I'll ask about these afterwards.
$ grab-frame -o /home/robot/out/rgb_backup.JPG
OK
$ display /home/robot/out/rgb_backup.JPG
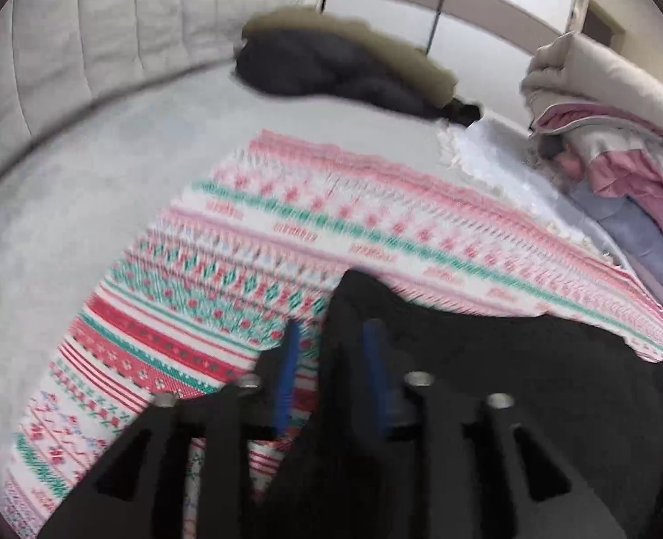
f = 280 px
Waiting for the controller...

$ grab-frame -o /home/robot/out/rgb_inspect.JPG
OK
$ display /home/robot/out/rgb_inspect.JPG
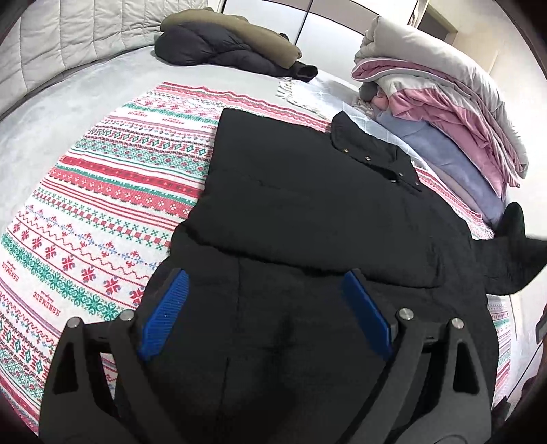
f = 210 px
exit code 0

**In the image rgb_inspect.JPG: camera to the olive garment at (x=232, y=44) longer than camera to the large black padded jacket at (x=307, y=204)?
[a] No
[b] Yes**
b

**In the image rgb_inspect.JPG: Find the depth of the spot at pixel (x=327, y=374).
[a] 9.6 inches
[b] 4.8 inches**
b

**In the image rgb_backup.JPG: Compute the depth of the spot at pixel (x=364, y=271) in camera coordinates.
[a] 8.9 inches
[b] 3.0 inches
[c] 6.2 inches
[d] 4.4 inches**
a

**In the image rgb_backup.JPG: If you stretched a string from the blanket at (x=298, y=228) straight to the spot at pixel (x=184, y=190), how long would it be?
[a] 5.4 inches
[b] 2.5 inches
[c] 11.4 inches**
a

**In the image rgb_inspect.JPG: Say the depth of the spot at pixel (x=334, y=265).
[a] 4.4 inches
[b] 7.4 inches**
b

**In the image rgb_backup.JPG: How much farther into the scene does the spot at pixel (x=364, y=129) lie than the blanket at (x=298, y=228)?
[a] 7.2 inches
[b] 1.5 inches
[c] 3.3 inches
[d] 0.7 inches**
a

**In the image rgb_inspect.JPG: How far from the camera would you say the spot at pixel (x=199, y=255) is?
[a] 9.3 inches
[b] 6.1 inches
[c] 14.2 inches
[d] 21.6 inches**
b

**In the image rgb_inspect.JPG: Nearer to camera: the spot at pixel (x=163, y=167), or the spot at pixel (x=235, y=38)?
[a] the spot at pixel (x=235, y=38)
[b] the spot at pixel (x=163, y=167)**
b

